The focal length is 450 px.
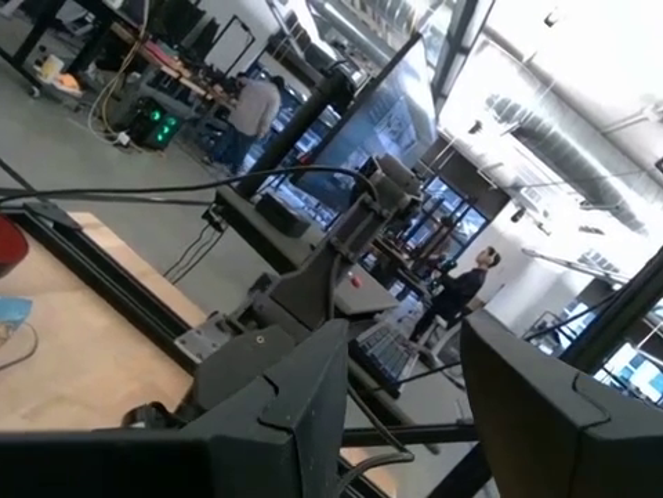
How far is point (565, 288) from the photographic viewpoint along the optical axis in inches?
170.48

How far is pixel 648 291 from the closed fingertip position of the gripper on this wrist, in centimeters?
60.7

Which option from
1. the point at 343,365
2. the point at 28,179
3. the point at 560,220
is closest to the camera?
the point at 343,365

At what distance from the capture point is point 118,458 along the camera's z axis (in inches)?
1.45

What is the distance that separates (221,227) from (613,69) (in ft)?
11.243

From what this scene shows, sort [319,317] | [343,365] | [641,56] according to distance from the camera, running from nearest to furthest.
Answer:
[343,365] → [319,317] → [641,56]

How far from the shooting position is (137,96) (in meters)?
4.427

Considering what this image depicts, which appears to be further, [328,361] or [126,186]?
[126,186]

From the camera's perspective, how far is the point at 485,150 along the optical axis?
4531 mm

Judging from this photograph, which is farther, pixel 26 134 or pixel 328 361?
pixel 26 134

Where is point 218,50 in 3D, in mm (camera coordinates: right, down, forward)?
(-1235, -2192, 5038)

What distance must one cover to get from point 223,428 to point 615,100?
4.322 m

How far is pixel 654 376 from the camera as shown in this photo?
4.164m

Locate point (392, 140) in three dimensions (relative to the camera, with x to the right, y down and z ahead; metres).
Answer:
(0.173, -0.303, 1.244)

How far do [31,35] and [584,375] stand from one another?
4658mm

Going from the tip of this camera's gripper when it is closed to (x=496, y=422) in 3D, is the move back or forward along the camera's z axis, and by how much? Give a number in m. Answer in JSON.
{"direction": "back", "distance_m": 0.027}

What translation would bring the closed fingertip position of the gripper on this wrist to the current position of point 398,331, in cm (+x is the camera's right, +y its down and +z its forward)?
(18.9, 23.0, 124.4)

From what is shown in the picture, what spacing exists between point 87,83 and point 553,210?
4.549m

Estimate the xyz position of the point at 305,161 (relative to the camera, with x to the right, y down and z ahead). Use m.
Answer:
(-0.054, -0.191, 0.984)

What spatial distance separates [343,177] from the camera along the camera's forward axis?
3.723 feet

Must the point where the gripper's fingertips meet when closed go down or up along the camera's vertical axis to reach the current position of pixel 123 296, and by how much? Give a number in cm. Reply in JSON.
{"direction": "down", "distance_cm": 4.9}

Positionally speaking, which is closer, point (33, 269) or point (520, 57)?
point (33, 269)

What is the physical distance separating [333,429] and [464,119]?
16.064ft

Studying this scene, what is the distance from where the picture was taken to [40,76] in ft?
12.335

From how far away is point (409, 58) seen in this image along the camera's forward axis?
3.164ft

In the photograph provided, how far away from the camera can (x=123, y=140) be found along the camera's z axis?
13.859ft

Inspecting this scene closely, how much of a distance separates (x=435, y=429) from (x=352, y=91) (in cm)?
81.5
